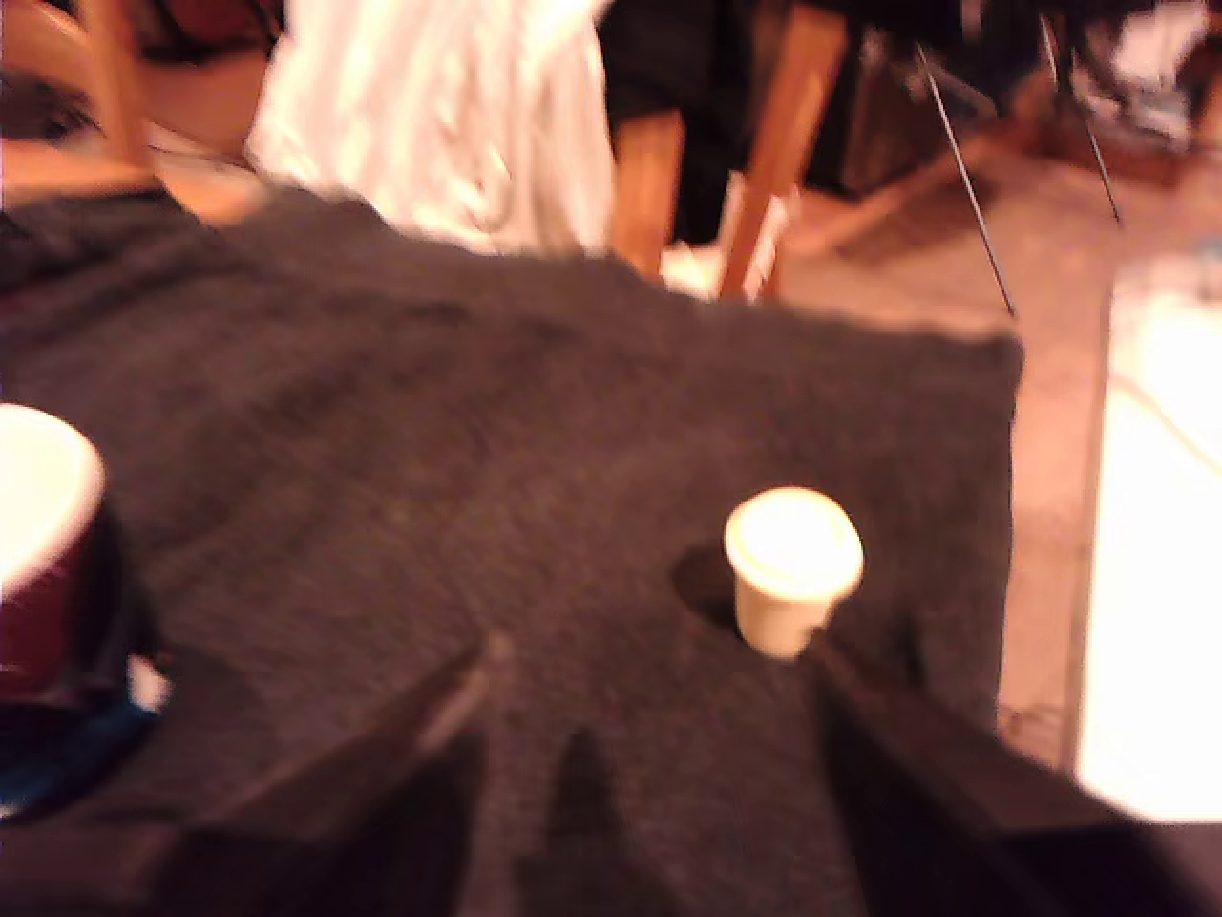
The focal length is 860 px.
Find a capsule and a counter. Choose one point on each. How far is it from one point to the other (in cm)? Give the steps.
Capsule: at (793, 566), depth ≈ 23.1 cm
Counter: at (480, 440), depth ≈ 32.6 cm
Offset across the image ≈ 10.6 cm
Depth offset = 32.6 - 23.1 = 9.5 cm
Straight-line distance = √(offset across the image² + depth offset²) = √(10.6² + 9.5²) = 14.2 cm
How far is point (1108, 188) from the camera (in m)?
2.224
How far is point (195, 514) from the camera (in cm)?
29.6
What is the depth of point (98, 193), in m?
0.456
